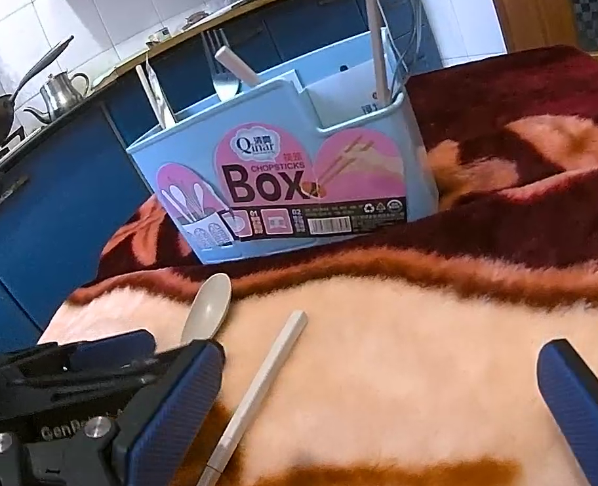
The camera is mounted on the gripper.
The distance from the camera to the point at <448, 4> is one thousand two hundred seventy-one millimetres.
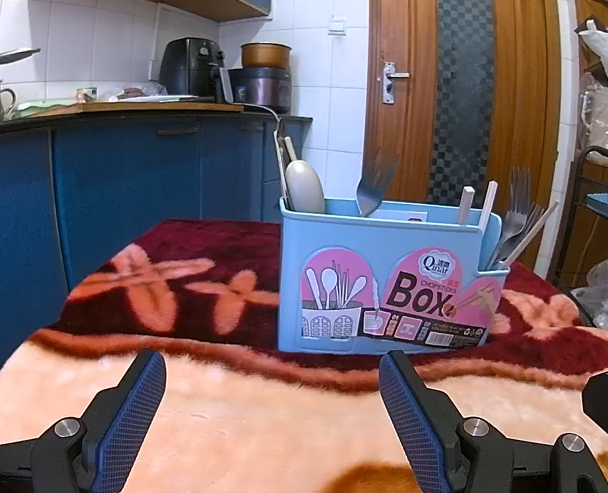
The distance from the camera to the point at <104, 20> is nine hundred ninety-one millimetres.
